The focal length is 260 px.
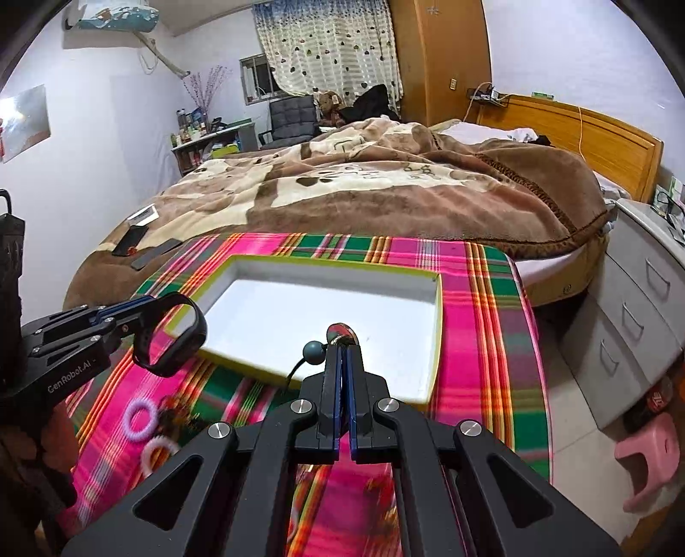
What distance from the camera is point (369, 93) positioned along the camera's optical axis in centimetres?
200.8

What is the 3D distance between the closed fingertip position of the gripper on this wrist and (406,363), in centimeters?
12.1

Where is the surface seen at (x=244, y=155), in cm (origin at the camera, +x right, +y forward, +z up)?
(-62.6, 148.7, 85.8)

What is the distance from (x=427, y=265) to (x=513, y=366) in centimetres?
17.9

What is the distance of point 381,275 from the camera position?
297 mm

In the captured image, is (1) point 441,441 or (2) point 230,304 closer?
(1) point 441,441

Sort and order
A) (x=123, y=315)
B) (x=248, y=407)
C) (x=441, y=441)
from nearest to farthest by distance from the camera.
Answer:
1. (x=441, y=441)
2. (x=123, y=315)
3. (x=248, y=407)

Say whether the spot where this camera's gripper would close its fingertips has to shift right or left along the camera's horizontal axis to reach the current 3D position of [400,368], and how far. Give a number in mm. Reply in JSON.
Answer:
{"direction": "right", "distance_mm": 53}

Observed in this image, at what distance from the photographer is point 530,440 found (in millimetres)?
147

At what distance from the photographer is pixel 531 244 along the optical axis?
49.6 cm

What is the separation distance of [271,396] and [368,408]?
169 mm

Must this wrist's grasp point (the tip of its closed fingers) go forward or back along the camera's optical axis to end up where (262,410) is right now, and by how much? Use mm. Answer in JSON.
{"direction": "forward", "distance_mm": 77}

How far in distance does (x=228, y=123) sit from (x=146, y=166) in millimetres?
999

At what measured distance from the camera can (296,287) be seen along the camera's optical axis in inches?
12.96

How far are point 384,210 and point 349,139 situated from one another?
2.572 ft

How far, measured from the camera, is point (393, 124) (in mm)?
1208

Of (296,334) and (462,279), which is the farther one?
(462,279)

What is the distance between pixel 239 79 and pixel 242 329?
284.0 cm

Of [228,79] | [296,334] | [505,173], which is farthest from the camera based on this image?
[228,79]

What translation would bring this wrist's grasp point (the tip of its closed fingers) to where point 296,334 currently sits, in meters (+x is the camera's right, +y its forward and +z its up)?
(-0.047, 0.141, -0.013)

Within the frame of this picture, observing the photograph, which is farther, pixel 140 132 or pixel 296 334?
pixel 140 132

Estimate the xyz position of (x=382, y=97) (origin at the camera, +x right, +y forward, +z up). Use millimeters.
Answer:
(404, 2007, 1801)

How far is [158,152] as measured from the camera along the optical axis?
5.567 ft

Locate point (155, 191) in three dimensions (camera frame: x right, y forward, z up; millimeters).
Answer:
(-1582, 1737, 816)

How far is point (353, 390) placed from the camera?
0.290ft

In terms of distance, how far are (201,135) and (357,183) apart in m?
2.196

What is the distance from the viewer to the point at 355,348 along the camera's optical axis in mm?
117
